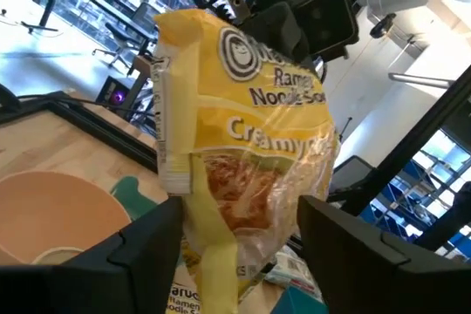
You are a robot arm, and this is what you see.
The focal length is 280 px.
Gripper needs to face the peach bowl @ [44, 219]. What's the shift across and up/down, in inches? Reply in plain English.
It needs 8.8 inches to the left and 5.0 inches down.

